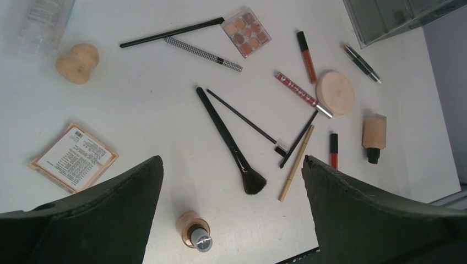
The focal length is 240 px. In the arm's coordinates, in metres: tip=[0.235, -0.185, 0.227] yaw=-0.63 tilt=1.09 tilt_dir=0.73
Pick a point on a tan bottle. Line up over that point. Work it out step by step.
Tan bottle: pixel (373, 141)
Where the gripper would land: (178, 167)
Error right in the image ≈ 0.371 m
Error up in the image ≈ 0.053 m
Image right, in the arm's axes = (cos(yaw), sin(yaw)) = (cos(-0.63), sin(-0.63)) = (0.808, -0.589)
Image up, in the arm's axes = (-sin(yaw), cos(yaw)) = (0.589, 0.808)
Move = error right × image right + error up × image up = 0.371 × (0.808, -0.589) + 0.053 × (0.589, 0.808) = (0.331, -0.176) m
Target = tip + move = (0.235, -0.185) + (0.331, -0.176) = (0.566, -0.361) m
Distance to move = √(0.331² + (-0.176)²) = 0.375 m
Lined up before the move (within 0.02 m)? 0.375 ≥ 0.02, so no
